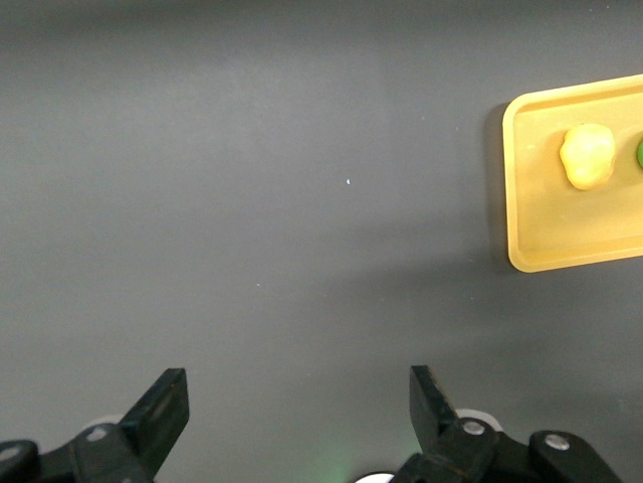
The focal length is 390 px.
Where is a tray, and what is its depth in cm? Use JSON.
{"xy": [563, 253], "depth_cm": 61.3}
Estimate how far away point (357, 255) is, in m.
0.620
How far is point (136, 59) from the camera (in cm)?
55.0
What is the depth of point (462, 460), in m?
0.091
